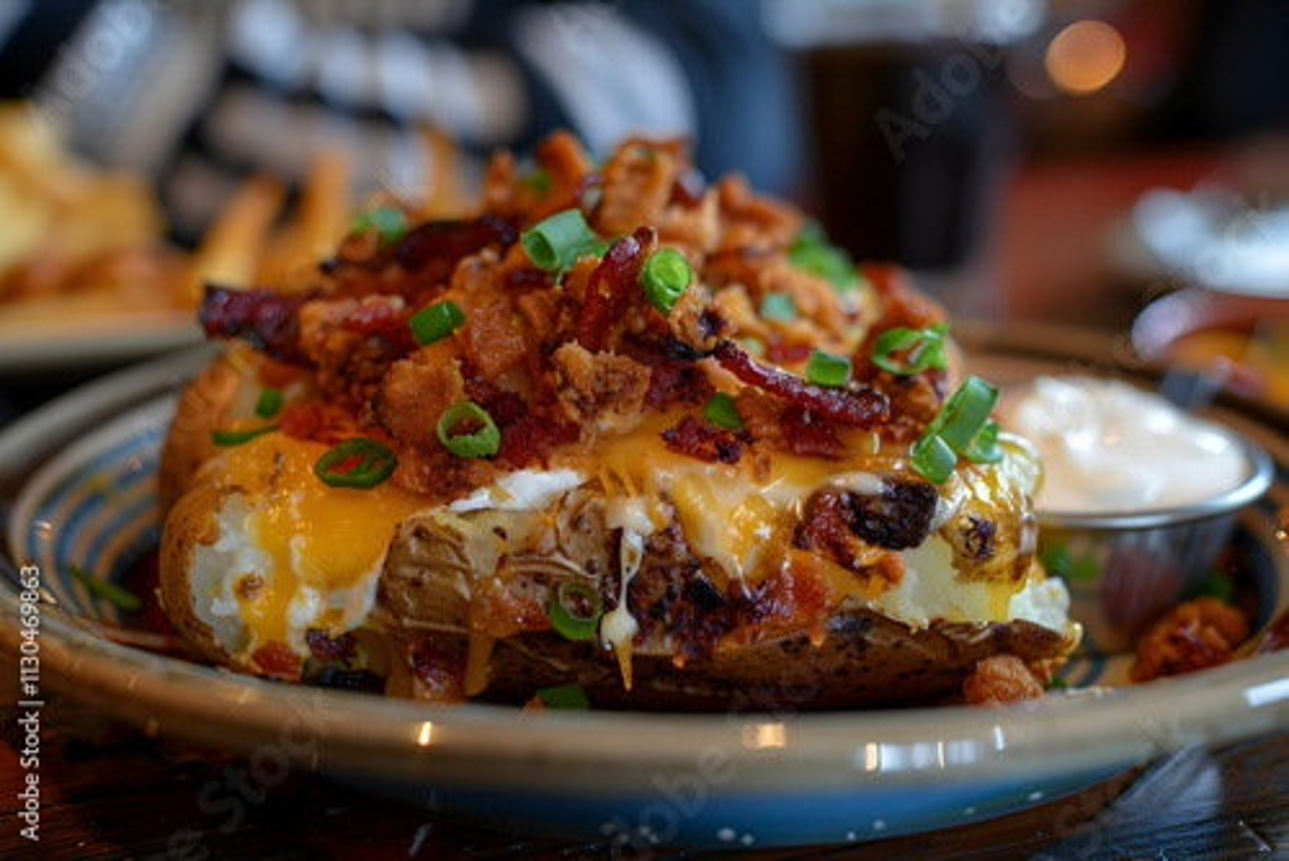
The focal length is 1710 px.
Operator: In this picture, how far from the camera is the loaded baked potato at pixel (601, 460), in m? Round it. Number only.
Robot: 0.27
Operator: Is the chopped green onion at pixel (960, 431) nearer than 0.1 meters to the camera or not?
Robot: no
